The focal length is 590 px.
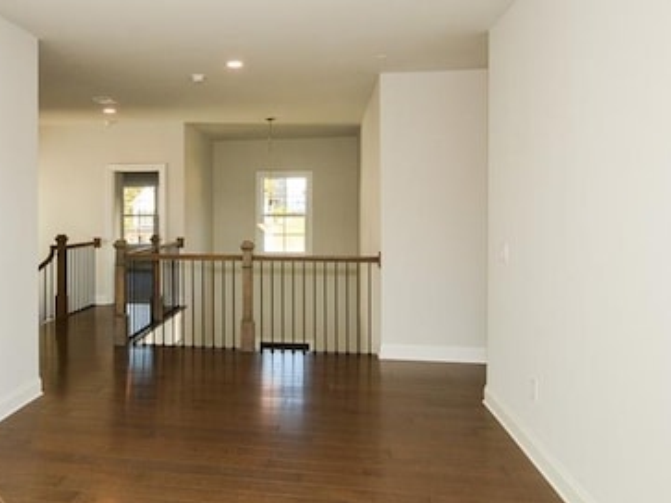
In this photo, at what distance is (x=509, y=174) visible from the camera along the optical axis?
3.75m

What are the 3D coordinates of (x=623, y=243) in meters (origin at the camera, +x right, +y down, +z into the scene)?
(1.04, -0.04, 2.38)

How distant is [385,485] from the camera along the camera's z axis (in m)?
3.01

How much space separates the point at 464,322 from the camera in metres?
5.51

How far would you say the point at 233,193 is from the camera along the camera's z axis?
10250 millimetres

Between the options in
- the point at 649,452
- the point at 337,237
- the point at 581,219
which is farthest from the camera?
the point at 337,237

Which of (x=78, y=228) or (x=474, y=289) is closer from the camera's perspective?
(x=474, y=289)

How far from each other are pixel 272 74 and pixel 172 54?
1.06 metres

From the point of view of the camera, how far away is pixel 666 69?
2077mm

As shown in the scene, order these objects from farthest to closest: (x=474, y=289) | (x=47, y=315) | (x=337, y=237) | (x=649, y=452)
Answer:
(x=337, y=237), (x=47, y=315), (x=474, y=289), (x=649, y=452)

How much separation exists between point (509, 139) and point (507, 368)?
1.41 meters

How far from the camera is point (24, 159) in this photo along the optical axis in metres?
3.76

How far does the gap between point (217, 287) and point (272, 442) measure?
594 cm

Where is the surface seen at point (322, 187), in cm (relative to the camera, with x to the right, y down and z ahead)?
(-26, -111, 1026)

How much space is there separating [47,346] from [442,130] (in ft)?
14.1

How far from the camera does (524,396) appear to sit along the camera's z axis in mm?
3600

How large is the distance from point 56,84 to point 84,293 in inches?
134

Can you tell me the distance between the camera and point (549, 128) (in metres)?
3.09

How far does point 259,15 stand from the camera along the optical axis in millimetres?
3546

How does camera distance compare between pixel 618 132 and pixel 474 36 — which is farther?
pixel 474 36

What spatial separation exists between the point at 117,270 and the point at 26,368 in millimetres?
1902

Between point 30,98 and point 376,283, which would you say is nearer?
point 30,98

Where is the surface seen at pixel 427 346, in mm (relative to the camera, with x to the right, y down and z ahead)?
(789, 844, 5521)
